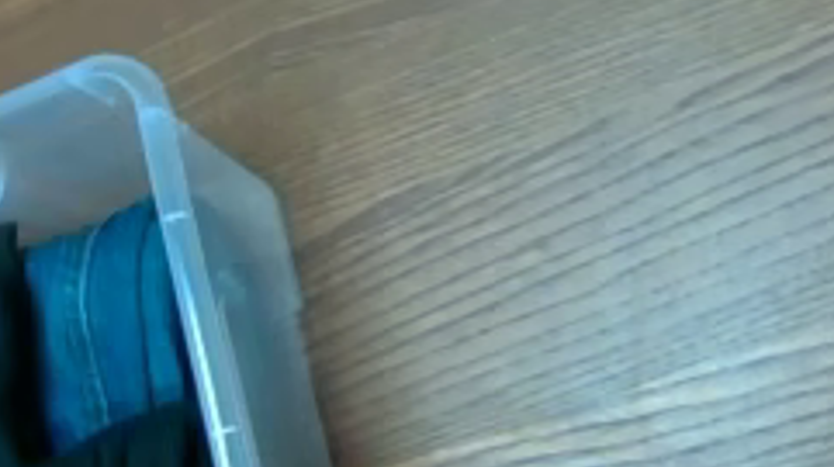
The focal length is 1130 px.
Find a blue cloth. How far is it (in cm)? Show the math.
Position in the image: (98, 275)
Edge pixels: (84, 231), (123, 421)
Apparent span = sqrt((123 - 84)^2 + (421 - 231)^2) = 194 px
Physical span: about 8.2 cm
Depth = focal length * physical span / apparent span = 1130 * 8.2 / 194 = 47.8 cm
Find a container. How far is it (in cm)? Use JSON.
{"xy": [67, 147], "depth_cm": 46.6}
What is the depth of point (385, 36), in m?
0.552
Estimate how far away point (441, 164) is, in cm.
53.0
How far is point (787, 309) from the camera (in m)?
0.474
